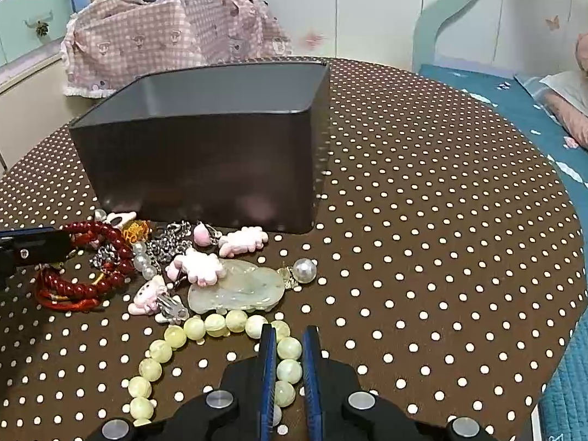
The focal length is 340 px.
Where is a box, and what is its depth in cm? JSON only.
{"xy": [211, 163], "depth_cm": 15.8}
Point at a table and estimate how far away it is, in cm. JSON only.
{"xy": [425, 224], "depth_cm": 17.7}
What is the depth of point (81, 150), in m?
0.17
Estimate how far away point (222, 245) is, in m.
0.17
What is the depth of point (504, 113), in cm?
96.5
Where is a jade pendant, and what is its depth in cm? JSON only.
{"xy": [244, 286], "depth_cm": 14.3}
